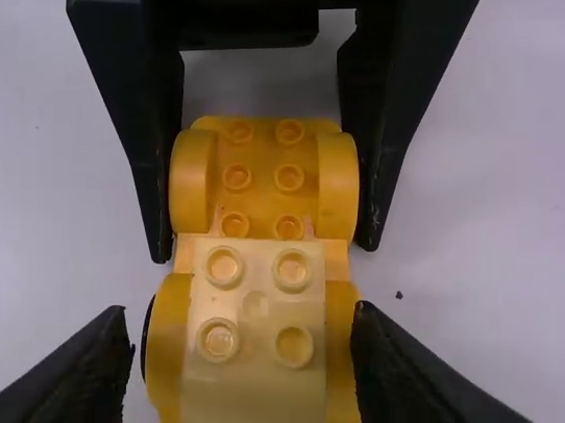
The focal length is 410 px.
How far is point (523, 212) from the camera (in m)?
0.137
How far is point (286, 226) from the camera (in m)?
0.121
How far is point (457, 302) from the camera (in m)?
0.129
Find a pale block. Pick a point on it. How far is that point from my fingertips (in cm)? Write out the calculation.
Where the fingertips would meet: at (240, 327), depth ≈ 9.5 cm
Pale block: at (256, 323), depth ≈ 10.2 cm
Ahead = object depth - fingertip depth = 10.2 - 9.5 = 0.7 cm
Right of the fingertips ≈ 0.4 cm
Down from the fingertips ≈ 0.2 cm
Total distance = √(ahead² + right² + down²) = √(0.7² + 0.4² + 0.2²) = 0.8 cm
